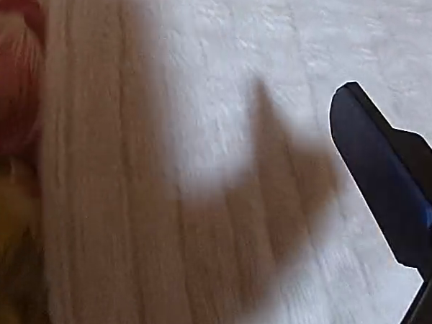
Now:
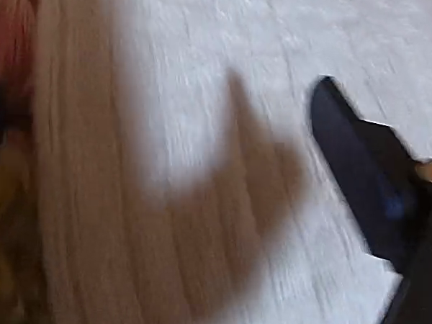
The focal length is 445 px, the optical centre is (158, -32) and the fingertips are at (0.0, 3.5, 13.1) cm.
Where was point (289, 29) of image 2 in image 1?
[314, 53]
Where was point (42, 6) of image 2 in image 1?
[49, 36]
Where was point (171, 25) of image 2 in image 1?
[188, 57]
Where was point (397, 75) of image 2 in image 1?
[427, 94]
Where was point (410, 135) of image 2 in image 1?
out of view
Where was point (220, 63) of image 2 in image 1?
[240, 95]
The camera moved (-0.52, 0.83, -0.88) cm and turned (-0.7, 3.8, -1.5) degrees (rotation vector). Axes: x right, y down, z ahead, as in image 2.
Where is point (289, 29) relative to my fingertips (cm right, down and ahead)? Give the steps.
Match in image 1: (314, 53)
Lens distortion: too large to triangulate
Estimated depth ~ 19.2 cm
Right of the camera ~ 5.9 cm
Down from the camera ~ 2.7 cm
Offset = (right, down, depth) - fingertips = (5.9, 2.7, 19.2) - (0.0, 3.5, 13.1) = (5.9, -0.8, 6.1) cm
Between the fingers? no
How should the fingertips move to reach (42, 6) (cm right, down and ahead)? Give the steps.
Match in image 1: (49, 36)
Lens distortion: small
Corrected for the turn = (49, 36) rotated by (0.7, -3.8, 1.5) degrees = (16, 28)
Parallax in x = 16 - 42 = -26 px
Pixels from centre = 16 - 158 = -142 px
Depth = (focal length * move right - pixels from centre * move ahead) / parallax = (445 * (-0.52) - (-142) * (-0.88)) / (-26) = (-231.4 - 124.96) / (-26) = -356.36 / (-26) = 13.7 cm
Right of the camera = (x - centre x) * depth / focal length = (42 - 158) * 13.7 / 445 = -3.6 cm
Down from the camera = (y - centre y) * depth / focal length = (6 - (-32)) * 13.7 / 445 = 1.2 cm
Offset = (right, down, depth) - fingertips = (-3.6, 1.2, 13.7) - (0.0, 3.5, 13.1) = (-3.6, -2.3, 0.6) cm
Between the fingers? no
